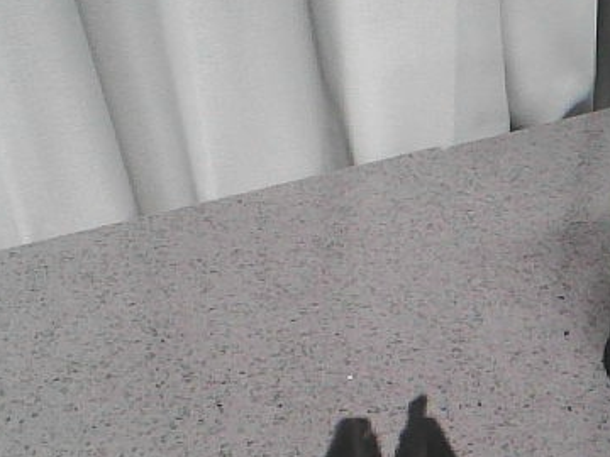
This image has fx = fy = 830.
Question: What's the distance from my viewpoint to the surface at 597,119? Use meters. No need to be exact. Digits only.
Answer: 0.63

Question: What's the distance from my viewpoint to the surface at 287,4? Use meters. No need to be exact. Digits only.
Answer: 0.53

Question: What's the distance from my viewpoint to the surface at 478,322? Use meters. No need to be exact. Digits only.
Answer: 0.44

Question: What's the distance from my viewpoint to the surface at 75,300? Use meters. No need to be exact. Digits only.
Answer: 0.49

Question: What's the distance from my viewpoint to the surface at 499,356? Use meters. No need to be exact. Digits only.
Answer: 0.42

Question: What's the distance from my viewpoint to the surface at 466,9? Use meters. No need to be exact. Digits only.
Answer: 0.56

